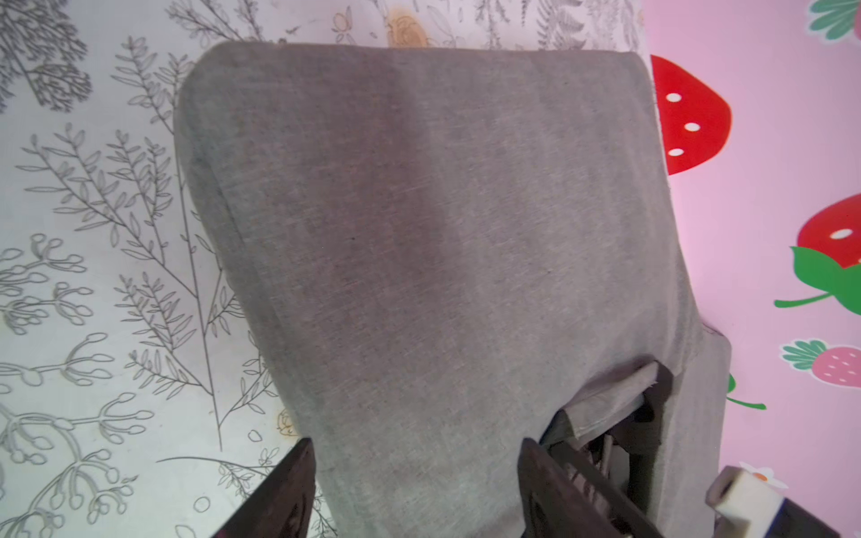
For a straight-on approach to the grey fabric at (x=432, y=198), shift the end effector one centimetre right and five centimetres up.
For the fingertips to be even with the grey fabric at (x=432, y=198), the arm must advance nine centimetres.
